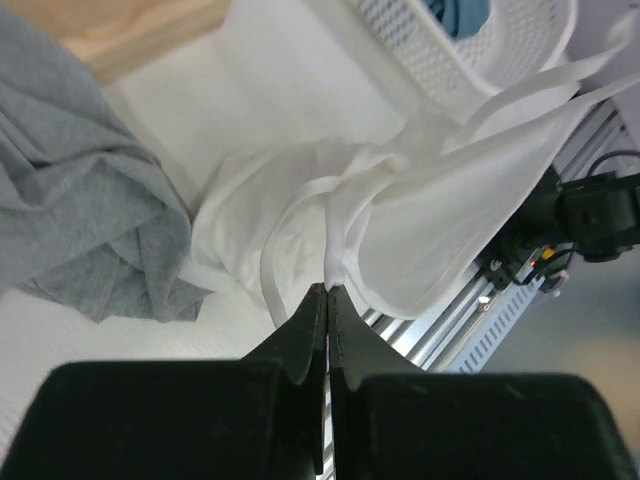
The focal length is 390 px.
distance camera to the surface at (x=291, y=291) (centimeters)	35.3
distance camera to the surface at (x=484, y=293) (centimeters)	47.4
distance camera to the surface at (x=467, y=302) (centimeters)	46.3
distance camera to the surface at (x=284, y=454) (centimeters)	4.6
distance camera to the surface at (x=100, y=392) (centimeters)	3.2
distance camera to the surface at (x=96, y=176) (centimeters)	24.4
